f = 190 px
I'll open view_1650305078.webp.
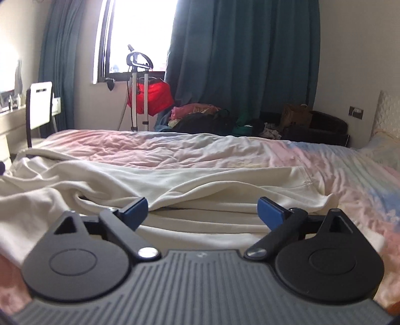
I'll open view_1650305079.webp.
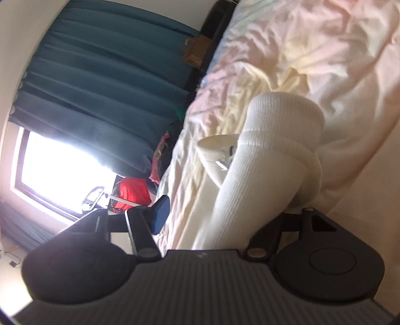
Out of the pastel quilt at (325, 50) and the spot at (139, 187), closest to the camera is the pastel quilt at (325, 50).
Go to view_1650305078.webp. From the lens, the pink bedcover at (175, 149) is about 65 centimeters away.
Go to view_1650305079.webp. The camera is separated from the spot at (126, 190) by 135 centimeters.
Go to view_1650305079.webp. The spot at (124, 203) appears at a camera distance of 133 centimeters.
